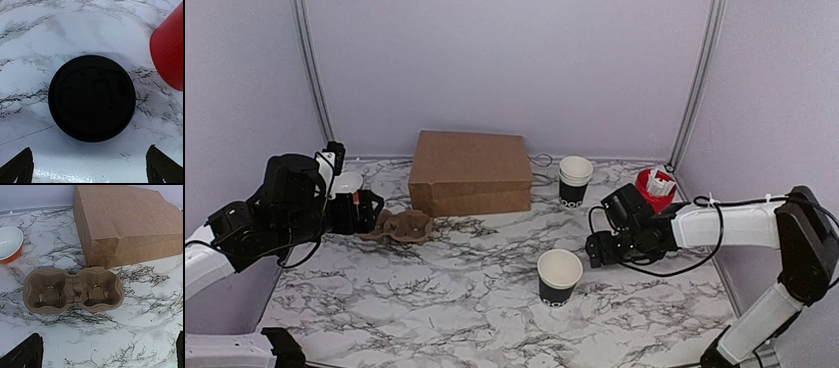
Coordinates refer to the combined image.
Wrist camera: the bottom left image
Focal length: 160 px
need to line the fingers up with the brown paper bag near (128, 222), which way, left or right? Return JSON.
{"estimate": "right"}
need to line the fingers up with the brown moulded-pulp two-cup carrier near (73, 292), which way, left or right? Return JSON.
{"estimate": "left"}
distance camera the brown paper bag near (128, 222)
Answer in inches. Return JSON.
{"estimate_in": 14.2}
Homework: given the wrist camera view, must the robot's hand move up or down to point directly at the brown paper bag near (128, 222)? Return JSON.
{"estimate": "up"}
